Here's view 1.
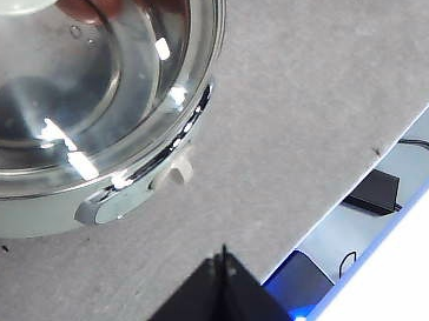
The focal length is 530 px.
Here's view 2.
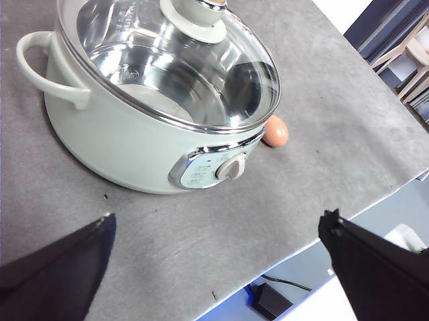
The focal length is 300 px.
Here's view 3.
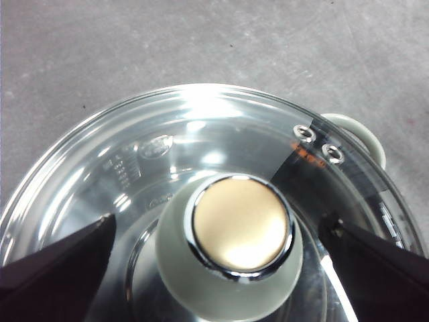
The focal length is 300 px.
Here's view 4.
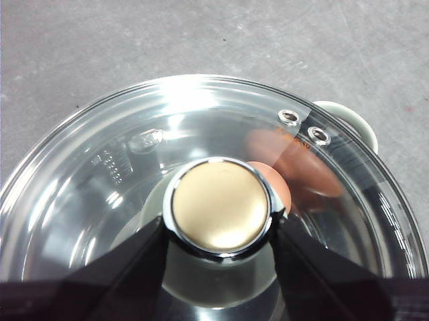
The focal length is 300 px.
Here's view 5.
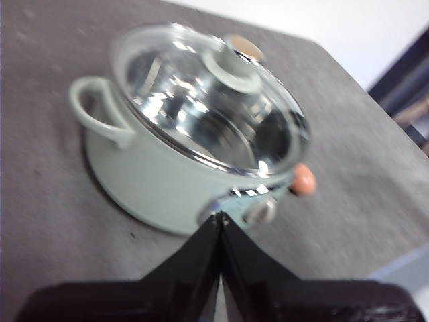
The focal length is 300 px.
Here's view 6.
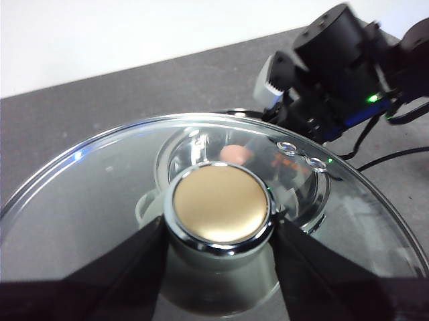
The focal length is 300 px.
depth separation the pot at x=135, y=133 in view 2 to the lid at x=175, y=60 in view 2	14.2 centimetres
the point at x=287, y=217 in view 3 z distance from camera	13.3 centimetres
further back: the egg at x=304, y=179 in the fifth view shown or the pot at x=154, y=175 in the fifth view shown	the egg
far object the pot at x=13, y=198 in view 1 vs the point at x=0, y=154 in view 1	the point at x=0, y=154 in view 1
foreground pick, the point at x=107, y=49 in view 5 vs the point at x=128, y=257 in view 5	the point at x=128, y=257 in view 5
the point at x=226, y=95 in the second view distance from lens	42.3 centimetres
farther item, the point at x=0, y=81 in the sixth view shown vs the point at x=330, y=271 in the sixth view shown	the point at x=0, y=81 in the sixth view shown
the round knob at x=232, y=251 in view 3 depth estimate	12.3 centimetres
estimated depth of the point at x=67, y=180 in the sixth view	18.8 centimetres
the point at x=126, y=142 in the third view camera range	21.0 centimetres
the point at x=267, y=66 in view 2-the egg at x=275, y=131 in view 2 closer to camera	the point at x=267, y=66 in view 2
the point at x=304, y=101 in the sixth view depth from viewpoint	31.4 centimetres
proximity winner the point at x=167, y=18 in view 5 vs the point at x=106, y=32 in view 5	the point at x=106, y=32 in view 5
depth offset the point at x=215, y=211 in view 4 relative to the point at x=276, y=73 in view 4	-31.5 centimetres
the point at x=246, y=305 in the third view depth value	12.9 centimetres
